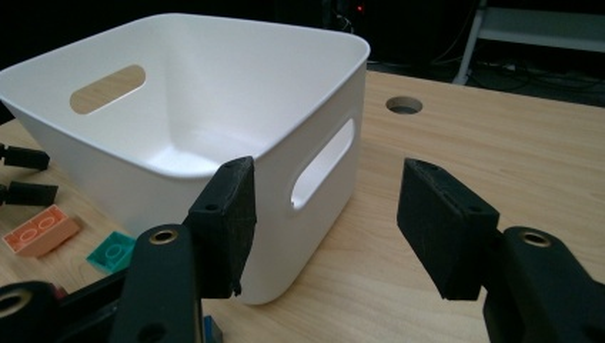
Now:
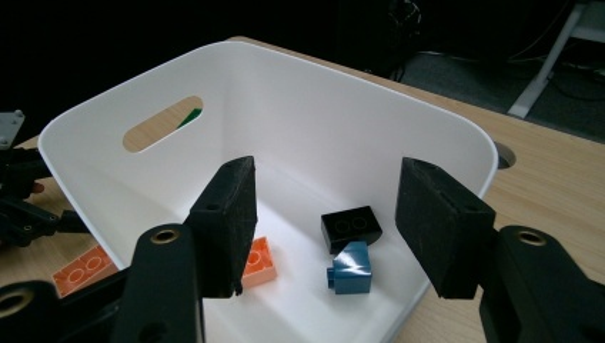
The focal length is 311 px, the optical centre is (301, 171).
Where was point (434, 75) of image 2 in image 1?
hidden
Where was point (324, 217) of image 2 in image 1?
hidden
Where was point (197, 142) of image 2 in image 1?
[142, 110]
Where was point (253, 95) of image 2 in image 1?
[190, 63]
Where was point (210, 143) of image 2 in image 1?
[155, 112]
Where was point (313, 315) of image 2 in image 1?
hidden
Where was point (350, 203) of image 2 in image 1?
hidden
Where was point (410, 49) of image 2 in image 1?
hidden
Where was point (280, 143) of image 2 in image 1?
[220, 107]
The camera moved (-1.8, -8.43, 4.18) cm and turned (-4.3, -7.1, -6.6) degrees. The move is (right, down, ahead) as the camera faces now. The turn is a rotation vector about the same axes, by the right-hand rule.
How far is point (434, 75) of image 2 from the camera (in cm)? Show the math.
Same point in image 1: hidden, so can't triangulate
Estimated depth ≈ 167.3 cm
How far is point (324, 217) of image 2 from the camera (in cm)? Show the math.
Same point in image 1: hidden, so can't triangulate
Estimated depth ≈ 28.2 cm
